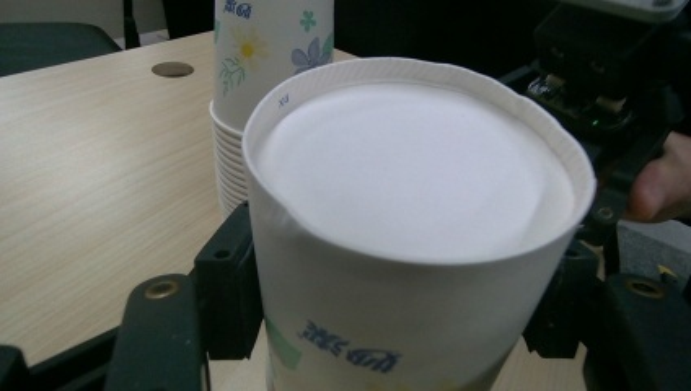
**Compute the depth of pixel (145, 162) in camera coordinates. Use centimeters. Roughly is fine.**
About 31 centimeters

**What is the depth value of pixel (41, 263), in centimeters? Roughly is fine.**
About 22 centimeters

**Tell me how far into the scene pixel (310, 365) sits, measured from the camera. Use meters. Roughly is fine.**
About 0.07 meters

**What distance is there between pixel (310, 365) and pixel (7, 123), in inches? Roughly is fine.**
About 16 inches

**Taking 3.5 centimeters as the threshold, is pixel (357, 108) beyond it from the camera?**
Yes

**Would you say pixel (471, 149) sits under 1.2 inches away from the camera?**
No

